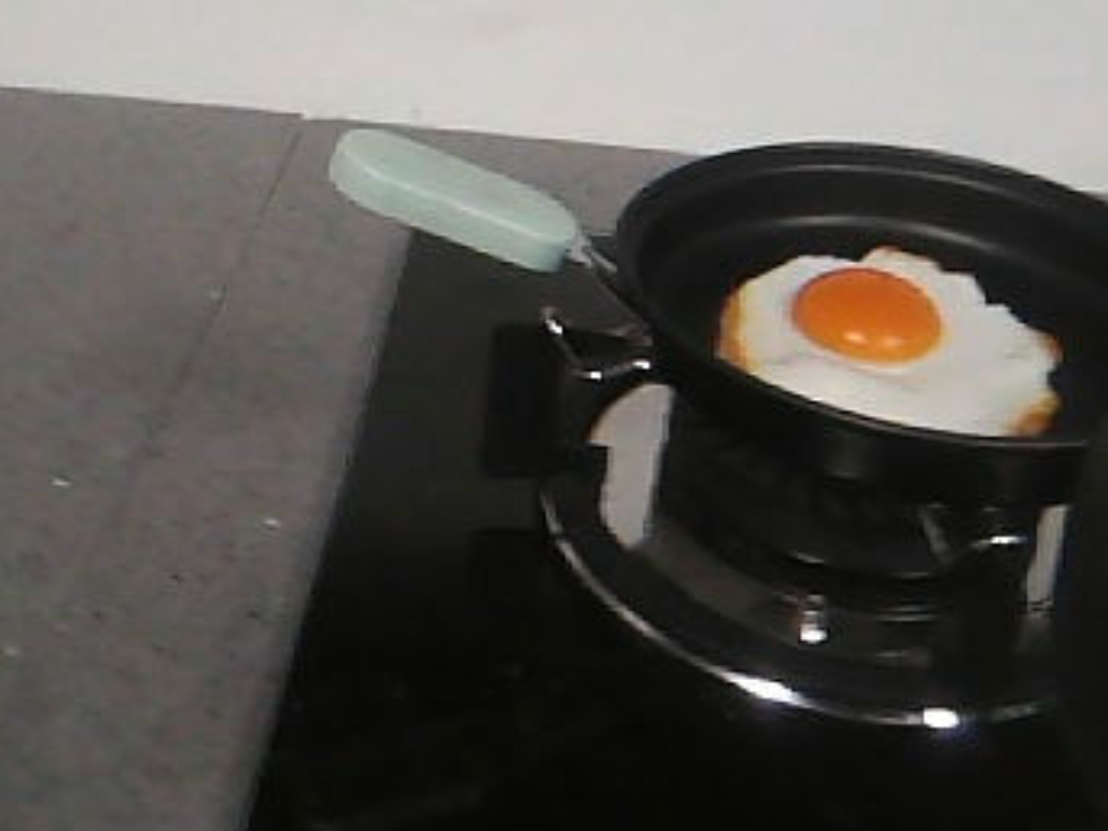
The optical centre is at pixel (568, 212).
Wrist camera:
**Tell me the coordinates of the pale green handle in the camera's frame of reference, where the axes are x forward, y left, z up, in cm.**
38.5, 4.4, 1.0

**Roughly where is the orange yolk relative to the camera, in cm? Use x forward, y left, z up for the axes and give x, y, z.**
42.3, -7.9, -2.7

